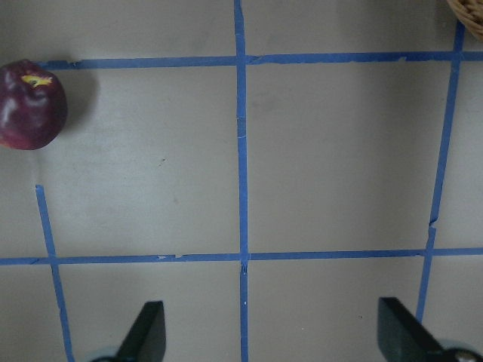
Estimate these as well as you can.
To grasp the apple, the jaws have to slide left.
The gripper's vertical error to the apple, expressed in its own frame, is 12.1 centimetres up.
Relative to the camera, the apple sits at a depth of 34.1 centimetres.
